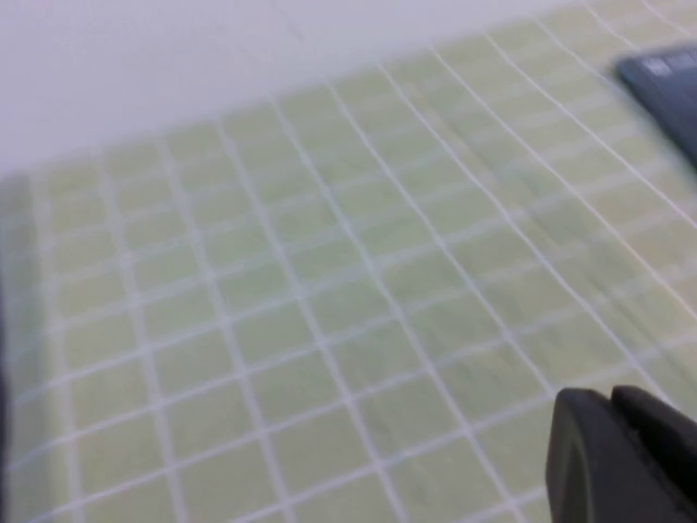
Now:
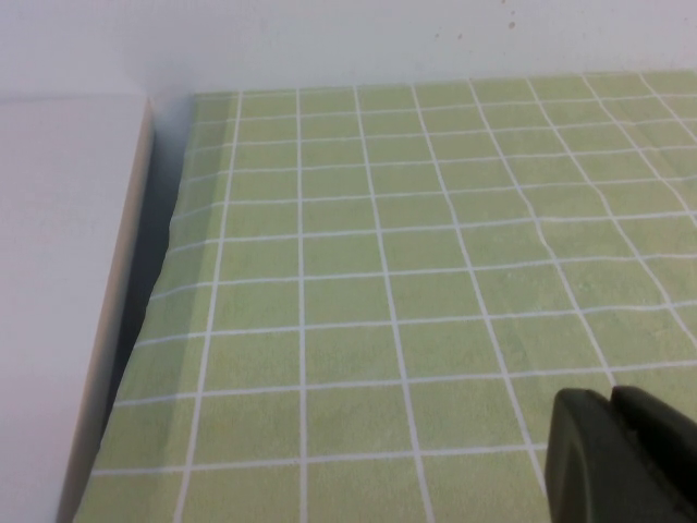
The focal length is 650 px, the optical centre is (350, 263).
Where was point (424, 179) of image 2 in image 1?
[251, 238]
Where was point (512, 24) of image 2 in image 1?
[298, 34]
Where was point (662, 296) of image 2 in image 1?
[496, 322]
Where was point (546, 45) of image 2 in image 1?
[338, 45]
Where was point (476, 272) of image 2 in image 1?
[322, 344]
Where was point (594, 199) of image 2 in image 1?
[417, 221]
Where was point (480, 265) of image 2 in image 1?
[325, 333]
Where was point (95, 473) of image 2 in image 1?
out of view
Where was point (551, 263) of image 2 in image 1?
[391, 310]
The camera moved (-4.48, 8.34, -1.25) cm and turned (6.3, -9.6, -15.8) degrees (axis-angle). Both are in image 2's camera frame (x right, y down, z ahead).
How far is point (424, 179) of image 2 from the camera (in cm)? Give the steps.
Match in image 1: (251, 238)
Lens distortion: small
With the camera's turn undone = (251, 238) rotated by (-6.3, 9.6, 15.8) degrees = (360, 298)
Disparity in y = 298 - 179 = 119 px
Pixels from centre = 298 - 263 = 35 px
Depth = (focal length * move down - pixels from centre * move ahead) / disparity = (650 * 8.34 - 35 * (-1.25)) / 119 = (5421 - (-43.75)) / 119 = 5464.75 / 119 = 45.9 cm
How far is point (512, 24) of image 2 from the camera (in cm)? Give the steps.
Match in image 1: (298, 34)
Lens distortion: small
With the camera's turn undone = (298, 34) rotated by (-6.3, 9.6, 15.8) degrees = (459, 119)
Disparity in y = 119 - 24 = 95 px
Pixels from centre = 119 - 263 = -144 px
Depth = (focal length * move down - pixels from centre * move ahead) / disparity = (650 * 8.34 - (-144) * (-1.25)) / 95 = (5421 - 180) / 95 = 5241 / 95 = 55.2 cm
